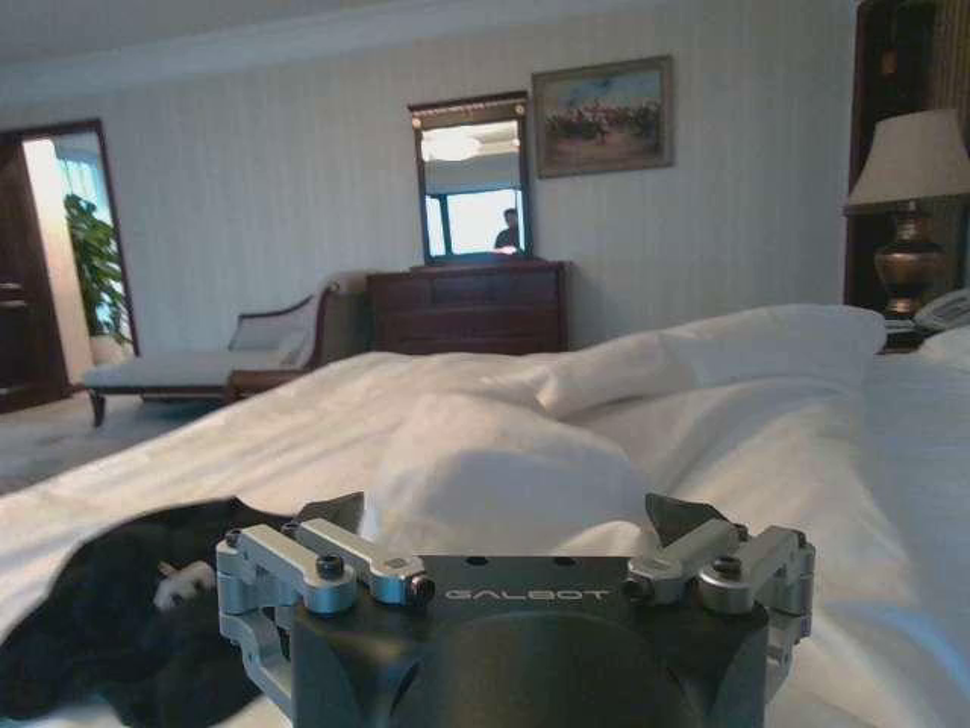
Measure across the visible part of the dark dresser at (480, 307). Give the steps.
Actual span: about 111.8 cm
Opposite edges: (373, 307), (564, 307)
Apparent span = 564 - 373 = 191 px
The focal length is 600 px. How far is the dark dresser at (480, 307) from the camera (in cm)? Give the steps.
Depth = focal length * actual span / apparent span = 600 * 111.8 / 191 = 351.2 cm
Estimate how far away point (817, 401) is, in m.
0.75
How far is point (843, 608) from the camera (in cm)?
34.7
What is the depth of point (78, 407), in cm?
441.5
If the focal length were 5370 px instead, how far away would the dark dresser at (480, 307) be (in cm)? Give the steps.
Depth = focal length * actual span / apparent span = 5370 * 111.8 / 191 = 3143.3 cm
